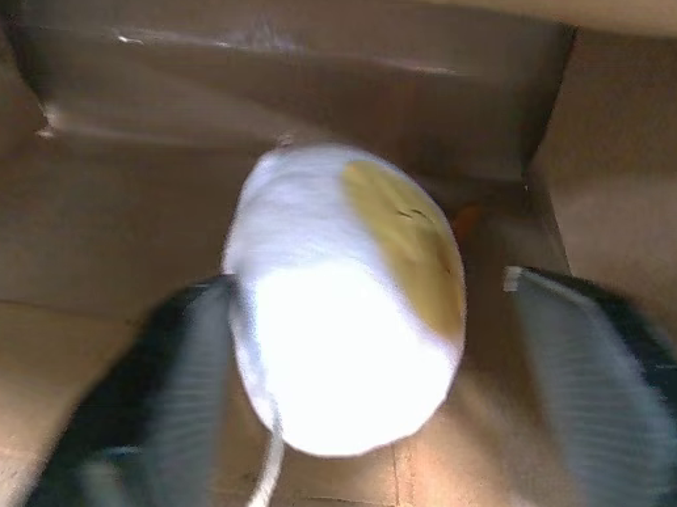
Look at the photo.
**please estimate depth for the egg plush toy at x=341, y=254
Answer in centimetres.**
9.8

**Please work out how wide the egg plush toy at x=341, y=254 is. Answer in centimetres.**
5.1

